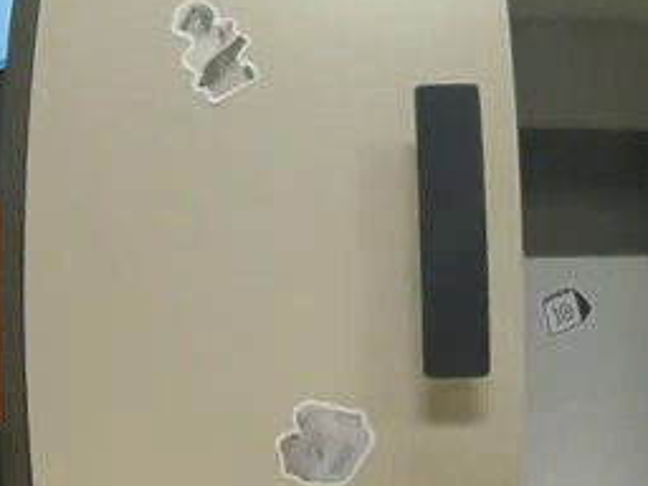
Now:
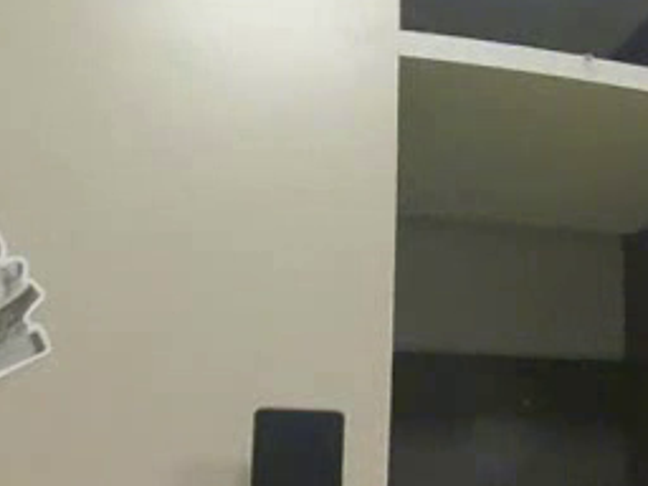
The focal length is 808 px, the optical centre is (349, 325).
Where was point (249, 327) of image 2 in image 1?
[406, 57]
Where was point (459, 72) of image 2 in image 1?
out of view
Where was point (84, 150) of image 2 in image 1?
out of view
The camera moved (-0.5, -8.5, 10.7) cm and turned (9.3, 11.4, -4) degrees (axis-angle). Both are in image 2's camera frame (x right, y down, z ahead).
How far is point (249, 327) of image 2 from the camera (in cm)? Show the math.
Match in image 1: (406, 57)
Lens distortion: too large to triangulate
Estimated depth ≈ 27.8 cm
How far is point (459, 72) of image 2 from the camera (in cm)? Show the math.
Match in image 1: out of view, so can't triangulate
Estimated depth ≈ 33.4 cm
